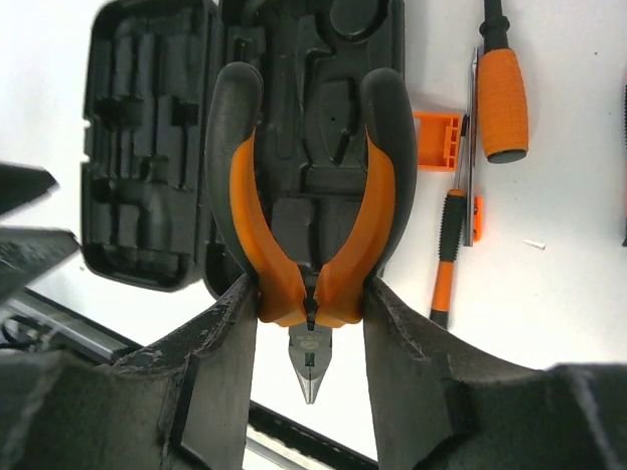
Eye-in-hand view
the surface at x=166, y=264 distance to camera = 36.3 centimeters
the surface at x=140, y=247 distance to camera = 36.0 centimeters
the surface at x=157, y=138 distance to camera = 34.4 centimeters
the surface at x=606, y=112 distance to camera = 22.0 centimeters
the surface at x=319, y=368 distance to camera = 16.8 centimeters
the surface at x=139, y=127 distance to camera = 35.9 centimeters
